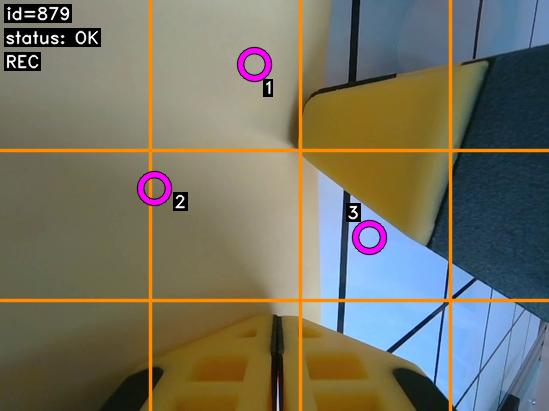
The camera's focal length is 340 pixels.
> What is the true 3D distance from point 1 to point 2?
The distance is about 3.6 cm.
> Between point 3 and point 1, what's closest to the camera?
The closer one is point 1.
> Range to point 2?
Its depth is about 6.6 cm.
